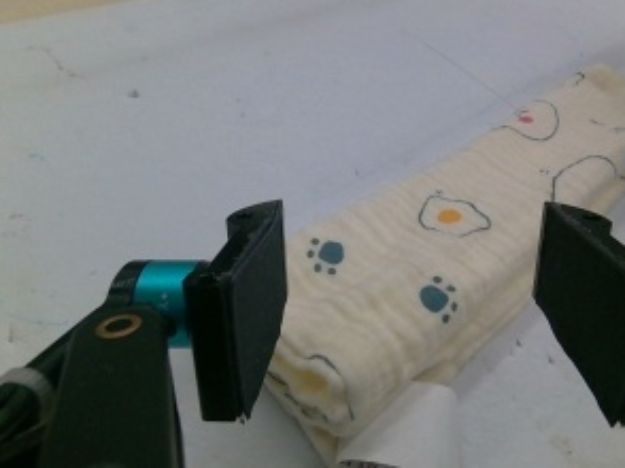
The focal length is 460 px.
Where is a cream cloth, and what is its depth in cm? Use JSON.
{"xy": [409, 269], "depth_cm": 17.3}
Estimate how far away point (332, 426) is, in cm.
13.8
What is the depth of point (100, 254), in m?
0.185
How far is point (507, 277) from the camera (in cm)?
18.5
